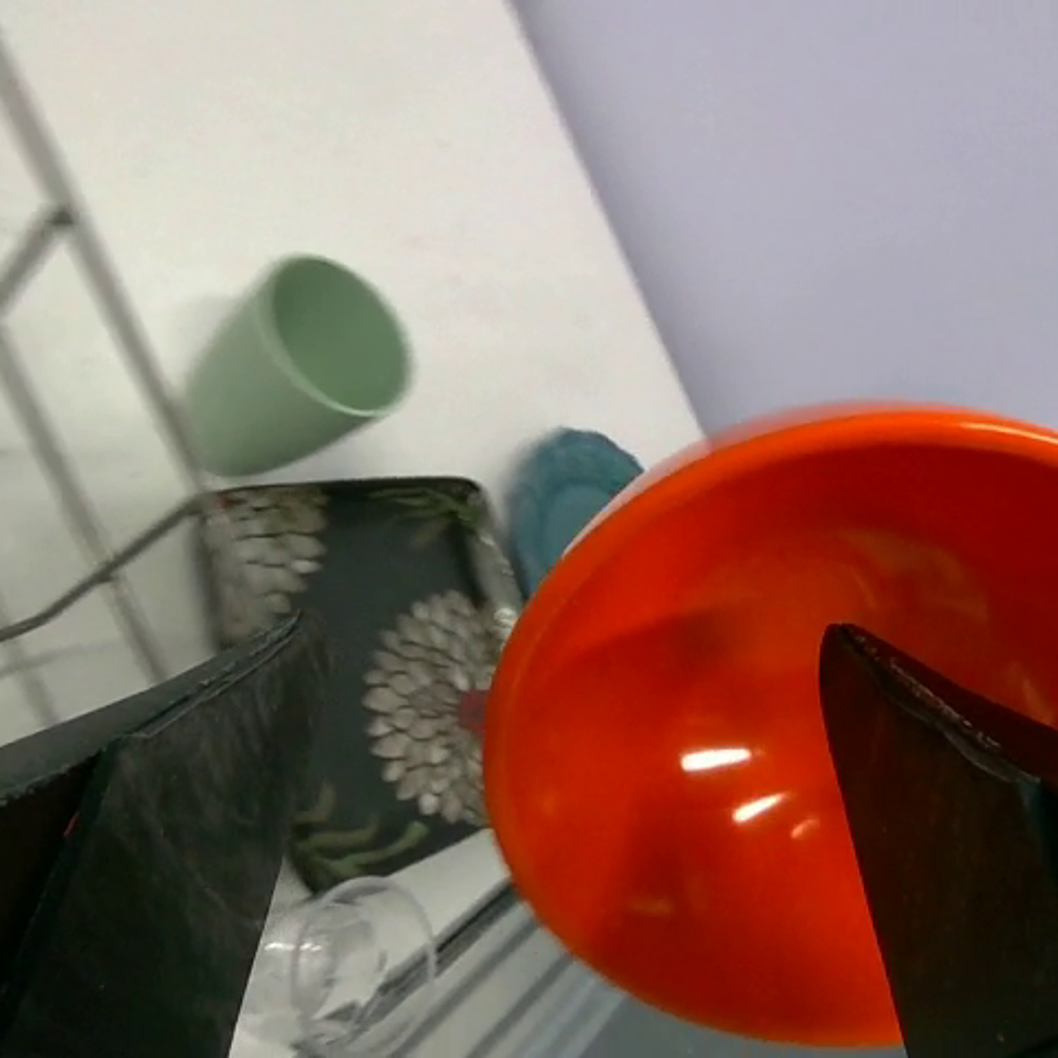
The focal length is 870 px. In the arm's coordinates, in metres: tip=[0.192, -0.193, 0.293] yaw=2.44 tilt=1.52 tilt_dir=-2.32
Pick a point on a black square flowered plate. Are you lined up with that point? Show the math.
Black square flowered plate: pixel (400, 567)
Going straight down, the gripper lands at: (571, 637)
Offset right in the image ≈ 0.130 m (as if seen from straight overhead; perspective puts the point's pixel left of the landing spot)
Offset up in the image ≈ 0.191 m
Image right, in the arm's axes = (cos(yaw), sin(yaw)) = (cos(2.44), sin(2.44)) = (-0.764, 0.645)
Image up, in the arm's axes = (-sin(yaw), cos(yaw)) = (-0.645, -0.764)
Move = offset right * image right + offset up * image up = 0.130 * (-0.764, 0.645) + 0.191 * (-0.645, -0.764) = (-0.223, -0.062) m
Target = tip + move = (0.192, -0.193) + (-0.223, -0.062) = (-0.031, -0.255) m
Distance to move = sqrt((-0.223)^2 + (-0.062)^2) = 0.231 m
Lined up (within 0.02 m)? 0.231 >= 0.02, so no
